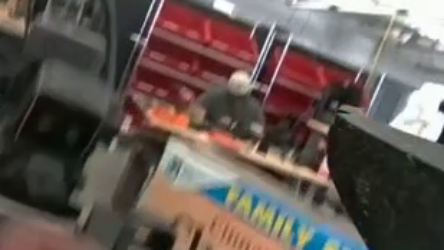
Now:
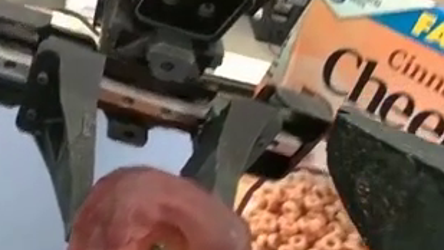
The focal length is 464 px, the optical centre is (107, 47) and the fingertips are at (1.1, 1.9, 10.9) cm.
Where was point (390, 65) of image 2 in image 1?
[212, 230]
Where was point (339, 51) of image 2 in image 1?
[176, 217]
